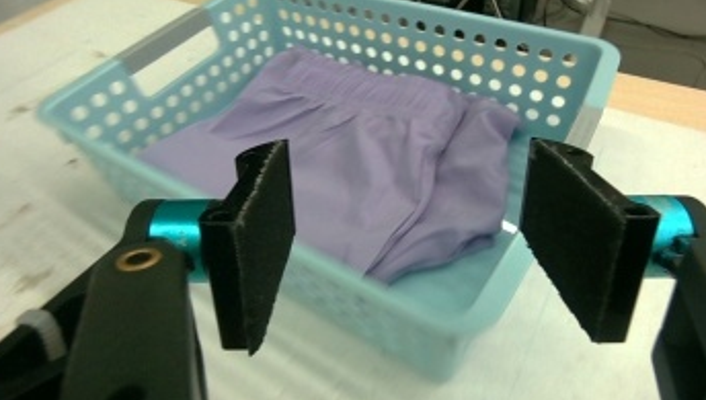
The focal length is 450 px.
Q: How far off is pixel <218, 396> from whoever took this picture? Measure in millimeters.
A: 231 millimeters.
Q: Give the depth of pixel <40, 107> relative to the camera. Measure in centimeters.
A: 28.0 centimeters.
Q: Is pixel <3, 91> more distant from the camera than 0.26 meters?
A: Yes.
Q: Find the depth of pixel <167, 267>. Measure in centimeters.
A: 6.8 centimeters.
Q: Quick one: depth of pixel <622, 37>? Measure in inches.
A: 60.9 inches.
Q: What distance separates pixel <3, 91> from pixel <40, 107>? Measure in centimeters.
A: 25.2 centimeters.
